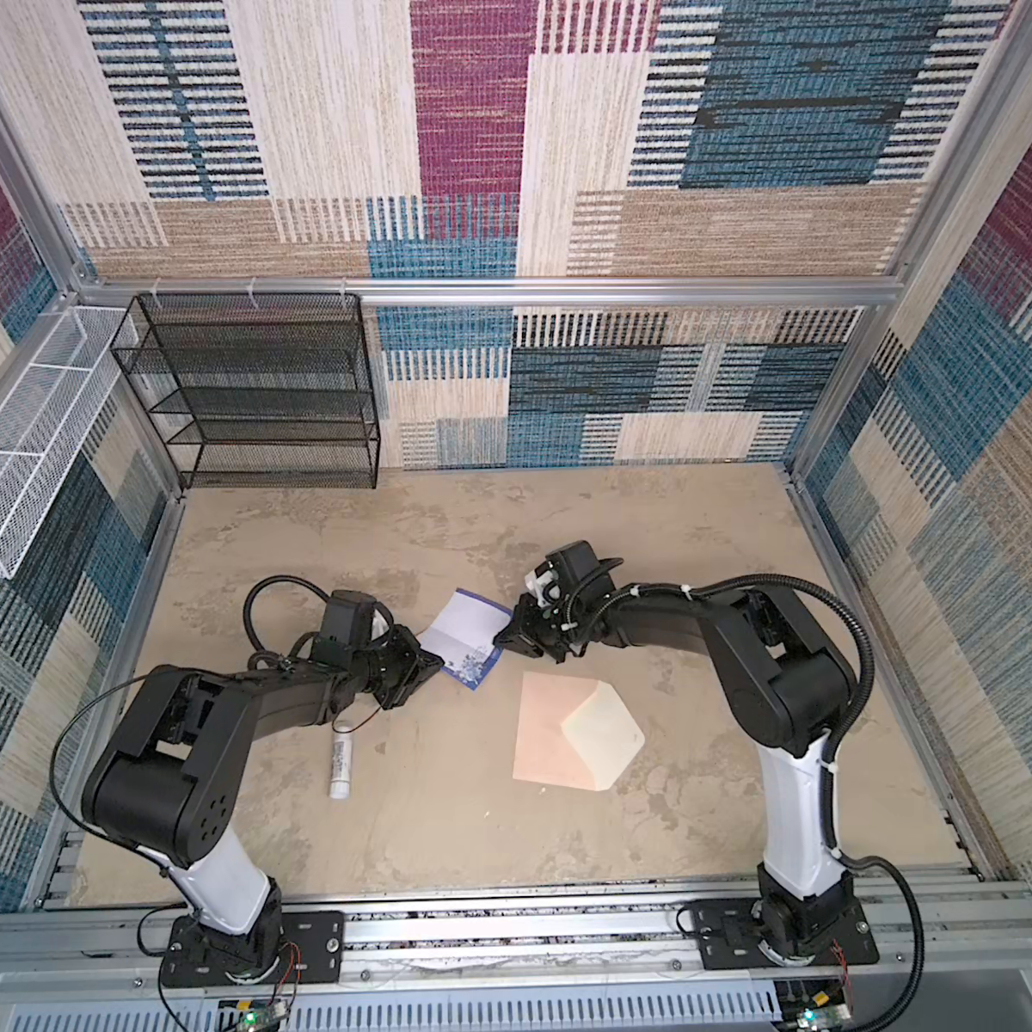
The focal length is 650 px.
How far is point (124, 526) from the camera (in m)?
1.097
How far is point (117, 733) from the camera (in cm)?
49.3
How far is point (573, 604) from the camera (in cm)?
82.1
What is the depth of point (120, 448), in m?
1.095
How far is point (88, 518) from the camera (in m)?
0.992
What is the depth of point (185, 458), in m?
1.216
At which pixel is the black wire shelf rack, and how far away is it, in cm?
(248, 388), 111.6 cm
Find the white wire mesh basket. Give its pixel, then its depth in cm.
(56, 399), 84.9 cm
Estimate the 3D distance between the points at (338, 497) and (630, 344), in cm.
57.6
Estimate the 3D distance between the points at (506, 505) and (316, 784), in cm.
56.7
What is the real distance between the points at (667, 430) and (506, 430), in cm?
29.8
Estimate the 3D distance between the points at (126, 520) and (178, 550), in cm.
9.5
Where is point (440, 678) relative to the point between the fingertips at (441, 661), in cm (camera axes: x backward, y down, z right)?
1.1, 2.1, -0.1
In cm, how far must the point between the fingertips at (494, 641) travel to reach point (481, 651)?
2.6
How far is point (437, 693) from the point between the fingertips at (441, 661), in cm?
4.9
